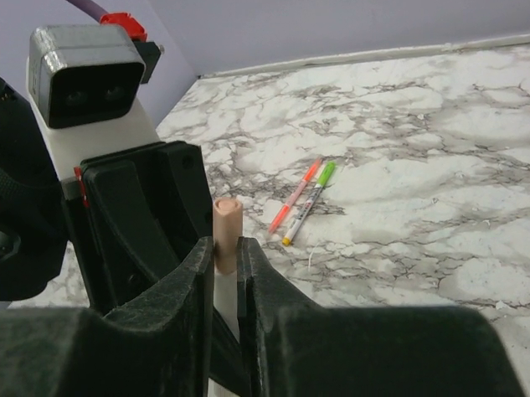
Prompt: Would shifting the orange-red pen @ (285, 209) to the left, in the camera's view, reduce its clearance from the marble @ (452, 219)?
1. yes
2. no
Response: 2

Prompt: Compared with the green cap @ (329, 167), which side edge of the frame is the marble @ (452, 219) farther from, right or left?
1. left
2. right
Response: 1

